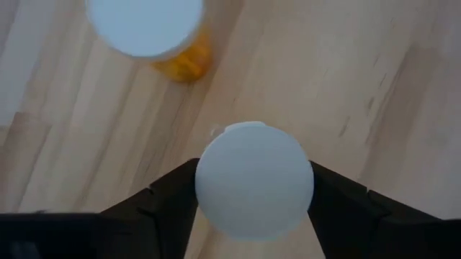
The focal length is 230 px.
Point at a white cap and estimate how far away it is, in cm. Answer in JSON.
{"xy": [149, 28], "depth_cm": 8.3}
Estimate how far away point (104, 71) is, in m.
0.153
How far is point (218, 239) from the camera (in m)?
0.152
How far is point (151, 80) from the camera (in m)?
0.152
